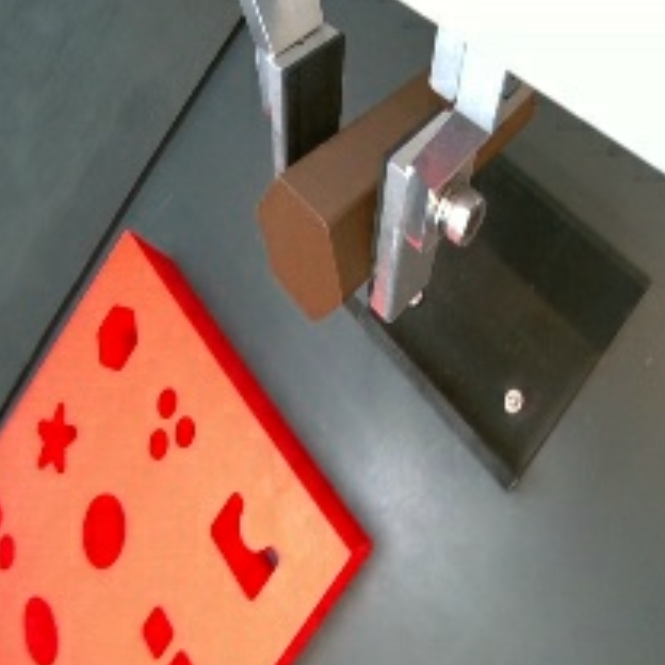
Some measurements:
**As seen in the photo, which lies farther from the camera: the point at (206, 302) or the point at (500, 17)?**
the point at (206, 302)

**depth from camera for the point at (388, 260)**
0.125 m

**What's the 3D distance the point at (500, 17) to the point at (388, 260)?**
0.056 m

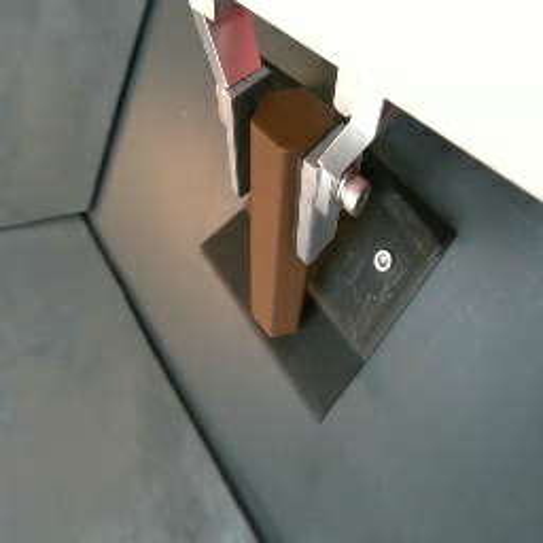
**As seen in the photo, which lies farther from the camera: the point at (353, 418) or the point at (223, 429)?**
the point at (223, 429)

**depth from camera for the point at (397, 418)**
0.205 m

**What's the 3D distance the point at (223, 429) to the point at (90, 427)?**
0.123 m

